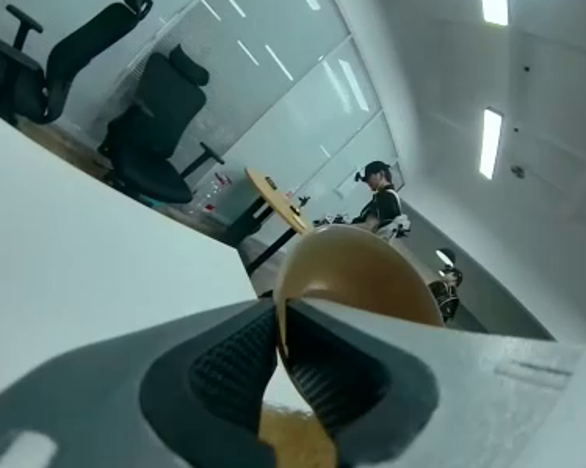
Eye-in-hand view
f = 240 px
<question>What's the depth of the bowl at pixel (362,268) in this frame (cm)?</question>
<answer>Roughly 15.5 cm.</answer>
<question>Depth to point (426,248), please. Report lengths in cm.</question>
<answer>Maybe 404.1 cm.</answer>
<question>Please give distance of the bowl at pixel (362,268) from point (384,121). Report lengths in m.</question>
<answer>About 3.137 m.</answer>
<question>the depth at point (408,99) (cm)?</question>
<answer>Point (408,99) sits about 263.0 cm away.</answer>
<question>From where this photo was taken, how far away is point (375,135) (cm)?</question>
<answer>Depth: 279.9 cm.</answer>
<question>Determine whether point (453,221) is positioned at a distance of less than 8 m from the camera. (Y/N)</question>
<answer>Y</answer>
